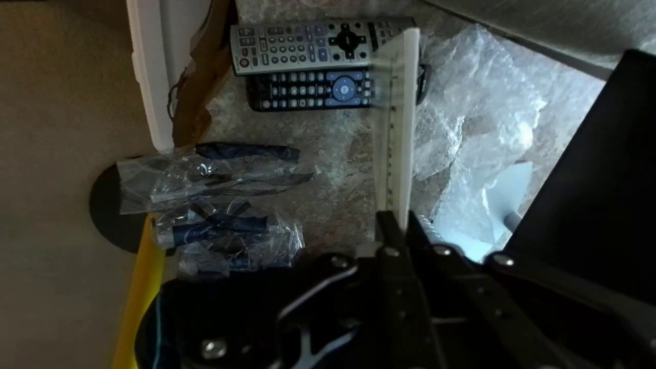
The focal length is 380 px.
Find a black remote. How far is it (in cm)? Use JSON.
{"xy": [307, 93], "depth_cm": 38.3}
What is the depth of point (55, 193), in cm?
96.5
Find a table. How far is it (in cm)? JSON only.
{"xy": [338, 199], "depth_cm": 52.6}
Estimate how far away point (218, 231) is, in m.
0.43
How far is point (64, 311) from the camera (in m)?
1.19
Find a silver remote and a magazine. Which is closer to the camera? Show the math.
Silver remote: pixel (287, 48), depth: about 35.7 cm
Magazine: pixel (402, 123), depth: about 15.6 cm
Depths: 15.6 < 35.7
Answer: magazine
